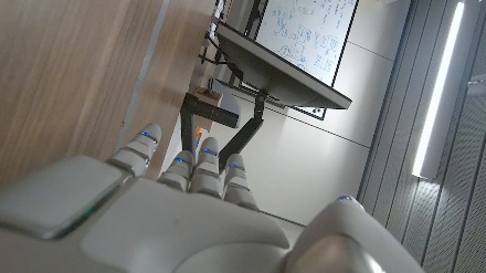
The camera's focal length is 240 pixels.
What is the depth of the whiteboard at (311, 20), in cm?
215.7
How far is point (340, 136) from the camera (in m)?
2.445
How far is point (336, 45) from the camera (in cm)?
218.7
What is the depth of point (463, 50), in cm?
169.2
